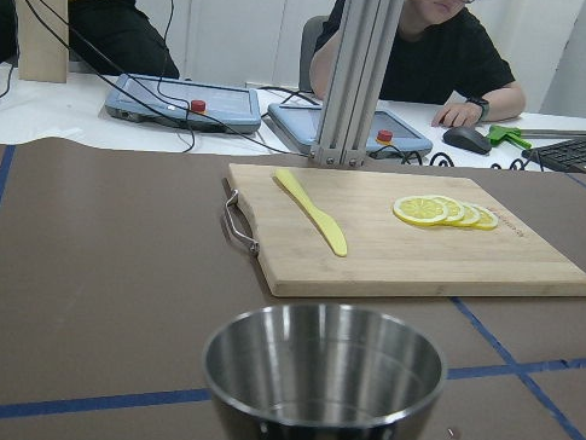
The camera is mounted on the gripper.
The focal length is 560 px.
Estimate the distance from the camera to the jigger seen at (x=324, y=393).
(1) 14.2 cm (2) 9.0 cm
1
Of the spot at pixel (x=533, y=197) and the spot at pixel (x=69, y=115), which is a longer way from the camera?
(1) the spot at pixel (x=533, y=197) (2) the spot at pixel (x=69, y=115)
2
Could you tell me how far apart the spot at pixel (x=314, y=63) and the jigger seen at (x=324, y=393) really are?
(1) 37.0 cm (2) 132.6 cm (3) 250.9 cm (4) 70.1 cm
2
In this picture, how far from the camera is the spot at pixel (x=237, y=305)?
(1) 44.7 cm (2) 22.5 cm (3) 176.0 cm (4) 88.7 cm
1
